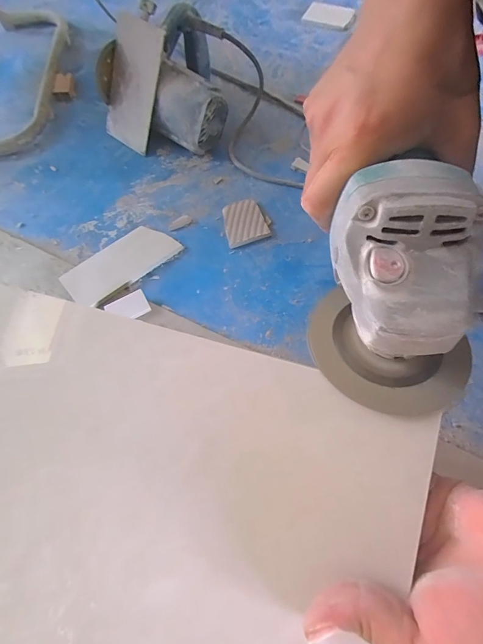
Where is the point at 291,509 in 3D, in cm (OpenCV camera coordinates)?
(2.9, 10.7, 20.0)

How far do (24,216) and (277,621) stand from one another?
595 mm

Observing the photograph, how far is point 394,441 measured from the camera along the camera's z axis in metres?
0.194

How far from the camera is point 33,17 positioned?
0.752m

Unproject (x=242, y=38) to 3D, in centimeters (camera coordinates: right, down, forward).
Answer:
(0.2, -58.3, 71.9)

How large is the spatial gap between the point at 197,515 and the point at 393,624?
4.25 inches

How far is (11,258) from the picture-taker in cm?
50.0

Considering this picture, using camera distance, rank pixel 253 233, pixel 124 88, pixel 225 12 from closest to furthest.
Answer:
pixel 253 233 → pixel 124 88 → pixel 225 12

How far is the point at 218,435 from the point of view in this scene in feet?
0.710

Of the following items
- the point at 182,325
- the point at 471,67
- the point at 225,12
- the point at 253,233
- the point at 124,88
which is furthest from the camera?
the point at 225,12

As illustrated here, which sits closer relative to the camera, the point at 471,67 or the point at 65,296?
the point at 471,67

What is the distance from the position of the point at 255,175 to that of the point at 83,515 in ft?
1.636

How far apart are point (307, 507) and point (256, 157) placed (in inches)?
20.61

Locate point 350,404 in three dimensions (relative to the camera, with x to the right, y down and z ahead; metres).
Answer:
(0.064, 0.048, 0.204)

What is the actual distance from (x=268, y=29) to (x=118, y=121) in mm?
400

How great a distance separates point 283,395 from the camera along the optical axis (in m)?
0.215

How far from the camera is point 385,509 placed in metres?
0.189

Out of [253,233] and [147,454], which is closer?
[147,454]

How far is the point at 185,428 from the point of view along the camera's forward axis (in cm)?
22.0

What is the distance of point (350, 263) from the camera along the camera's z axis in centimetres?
18.4

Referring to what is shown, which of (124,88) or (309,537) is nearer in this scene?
(309,537)

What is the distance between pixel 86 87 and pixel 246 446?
747mm

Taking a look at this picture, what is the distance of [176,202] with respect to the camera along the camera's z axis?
1.774 ft
